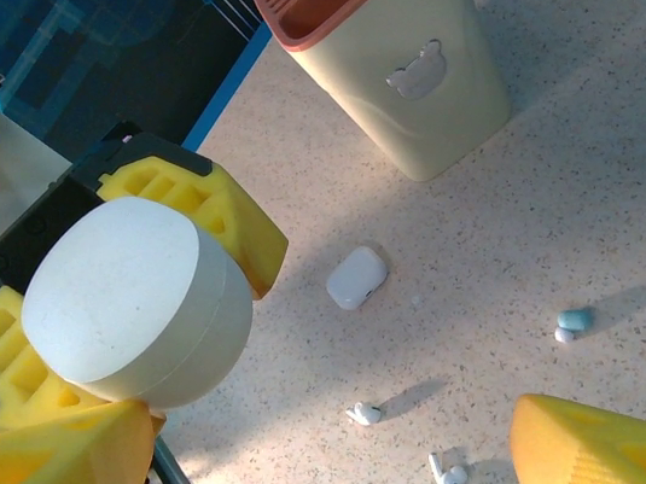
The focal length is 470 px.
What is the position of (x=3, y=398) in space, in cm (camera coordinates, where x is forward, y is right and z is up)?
(10.8, -7.4, -3.6)

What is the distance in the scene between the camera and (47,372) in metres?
0.110

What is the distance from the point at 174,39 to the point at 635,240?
0.663 metres

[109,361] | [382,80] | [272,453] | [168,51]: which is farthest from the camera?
[168,51]

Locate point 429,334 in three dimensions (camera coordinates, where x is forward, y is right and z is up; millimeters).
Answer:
(401, 90, -79)

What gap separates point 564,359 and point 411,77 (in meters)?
0.235

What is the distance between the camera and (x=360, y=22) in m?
0.311

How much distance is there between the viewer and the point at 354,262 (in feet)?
1.479

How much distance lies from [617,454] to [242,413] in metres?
0.455

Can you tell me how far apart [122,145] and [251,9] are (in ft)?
2.357

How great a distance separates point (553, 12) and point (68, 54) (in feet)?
1.956

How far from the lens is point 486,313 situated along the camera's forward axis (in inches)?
14.99

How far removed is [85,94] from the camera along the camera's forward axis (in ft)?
2.181

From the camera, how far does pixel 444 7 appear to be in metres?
0.326

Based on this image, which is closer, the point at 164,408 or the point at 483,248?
the point at 164,408

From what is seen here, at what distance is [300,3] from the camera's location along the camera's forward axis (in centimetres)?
34.5

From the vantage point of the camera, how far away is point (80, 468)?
0.223ft

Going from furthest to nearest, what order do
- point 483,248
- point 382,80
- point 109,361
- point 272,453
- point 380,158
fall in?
point 380,158, point 272,453, point 483,248, point 382,80, point 109,361

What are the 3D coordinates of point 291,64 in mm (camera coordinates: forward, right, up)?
(678, -45, 254)

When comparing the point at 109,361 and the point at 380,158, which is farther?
the point at 380,158

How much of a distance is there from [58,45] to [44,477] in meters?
0.706

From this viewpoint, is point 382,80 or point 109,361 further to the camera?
point 382,80

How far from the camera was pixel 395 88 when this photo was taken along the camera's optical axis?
1.189 ft
